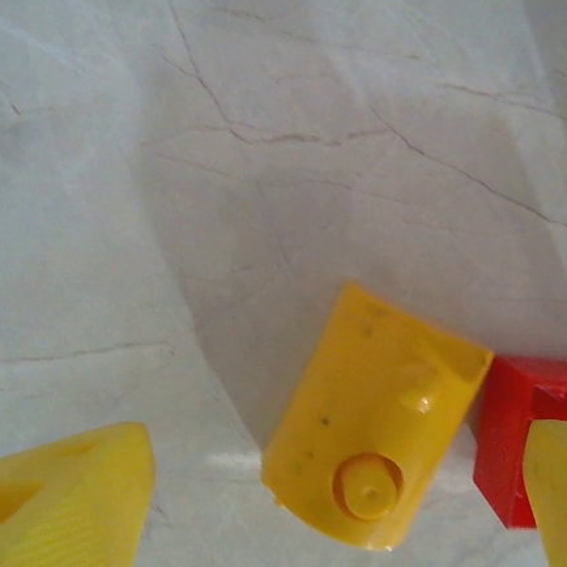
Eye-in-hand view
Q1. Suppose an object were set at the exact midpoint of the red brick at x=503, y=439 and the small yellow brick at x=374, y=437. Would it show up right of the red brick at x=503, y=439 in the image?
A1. No.

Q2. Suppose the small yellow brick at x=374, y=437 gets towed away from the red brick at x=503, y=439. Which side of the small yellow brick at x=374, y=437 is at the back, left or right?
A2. Right.

